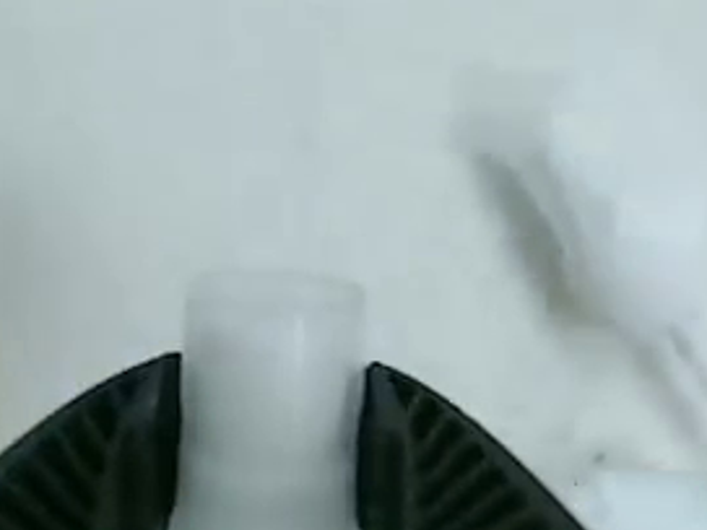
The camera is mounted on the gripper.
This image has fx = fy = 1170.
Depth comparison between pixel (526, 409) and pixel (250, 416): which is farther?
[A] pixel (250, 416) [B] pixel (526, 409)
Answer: [B]
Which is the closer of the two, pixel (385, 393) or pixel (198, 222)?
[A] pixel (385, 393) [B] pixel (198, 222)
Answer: [A]
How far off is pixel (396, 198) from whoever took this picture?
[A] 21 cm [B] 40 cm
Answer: [A]
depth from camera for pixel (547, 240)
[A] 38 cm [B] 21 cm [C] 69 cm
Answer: [B]
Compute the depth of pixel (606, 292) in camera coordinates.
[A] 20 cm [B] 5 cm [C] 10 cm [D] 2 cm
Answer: [A]
